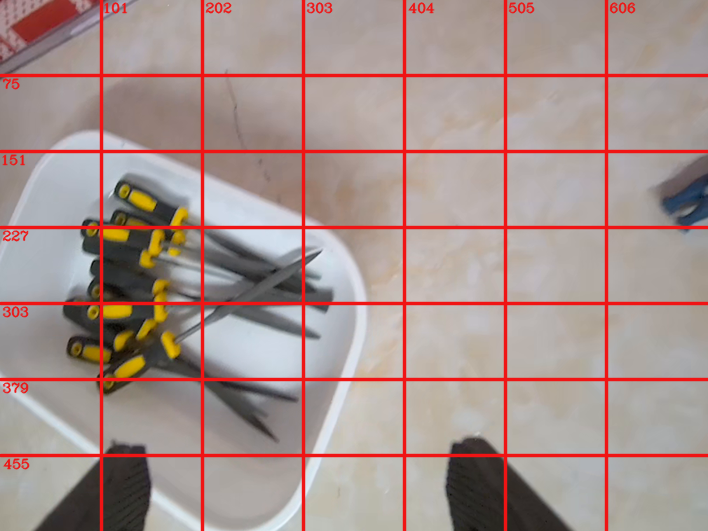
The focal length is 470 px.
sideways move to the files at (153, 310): 0.10 m to the left
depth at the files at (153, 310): 0.33 m
